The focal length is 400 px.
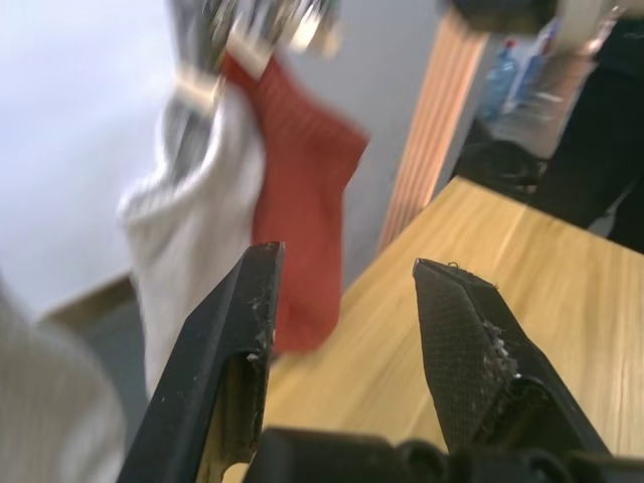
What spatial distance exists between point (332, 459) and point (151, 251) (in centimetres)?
12.5

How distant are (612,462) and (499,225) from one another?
408mm

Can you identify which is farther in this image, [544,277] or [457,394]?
[544,277]

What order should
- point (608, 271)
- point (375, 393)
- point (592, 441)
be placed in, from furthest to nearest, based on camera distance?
point (608, 271) > point (375, 393) > point (592, 441)

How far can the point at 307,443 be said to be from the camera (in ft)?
0.14

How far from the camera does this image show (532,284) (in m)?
0.36

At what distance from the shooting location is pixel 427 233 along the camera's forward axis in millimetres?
407

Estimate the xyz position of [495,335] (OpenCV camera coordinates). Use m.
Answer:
(0.029, 0.015, 0.067)

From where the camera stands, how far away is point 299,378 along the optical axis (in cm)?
28.0

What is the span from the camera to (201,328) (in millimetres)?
65

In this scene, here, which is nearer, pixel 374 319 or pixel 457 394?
pixel 457 394

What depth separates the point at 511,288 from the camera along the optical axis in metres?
0.35

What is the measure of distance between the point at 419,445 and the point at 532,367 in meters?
0.03

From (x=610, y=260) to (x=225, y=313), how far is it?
0.44m

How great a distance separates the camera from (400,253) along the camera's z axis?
0.38m

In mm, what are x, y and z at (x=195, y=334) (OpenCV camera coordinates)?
(-20, 15, 64)

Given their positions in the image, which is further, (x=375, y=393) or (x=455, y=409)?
(x=375, y=393)

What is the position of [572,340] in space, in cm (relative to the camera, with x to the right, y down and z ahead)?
(19.9, 7.6, 31.0)

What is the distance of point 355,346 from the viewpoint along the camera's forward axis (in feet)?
0.99

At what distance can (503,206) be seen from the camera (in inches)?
17.74

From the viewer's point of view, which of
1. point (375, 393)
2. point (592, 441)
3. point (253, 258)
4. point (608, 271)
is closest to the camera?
point (592, 441)

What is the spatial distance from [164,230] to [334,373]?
18.0 cm
